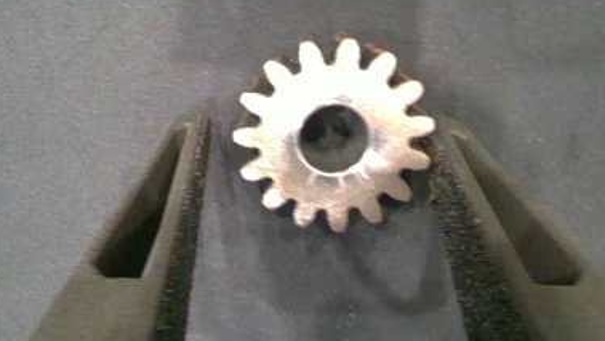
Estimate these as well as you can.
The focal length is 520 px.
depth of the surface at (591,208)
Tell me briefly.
14.8 centimeters from the camera.

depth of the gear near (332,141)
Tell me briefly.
13.6 centimeters from the camera.

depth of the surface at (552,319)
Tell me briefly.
7.5 centimeters from the camera.

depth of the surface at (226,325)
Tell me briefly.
15.8 centimeters from the camera.

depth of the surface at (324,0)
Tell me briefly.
12.8 centimeters from the camera.

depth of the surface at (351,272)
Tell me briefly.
15.2 centimeters from the camera.

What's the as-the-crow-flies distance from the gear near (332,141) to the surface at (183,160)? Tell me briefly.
About 4.6 centimeters, straight-line.

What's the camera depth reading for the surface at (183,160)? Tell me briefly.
About 10.4 centimeters from the camera.

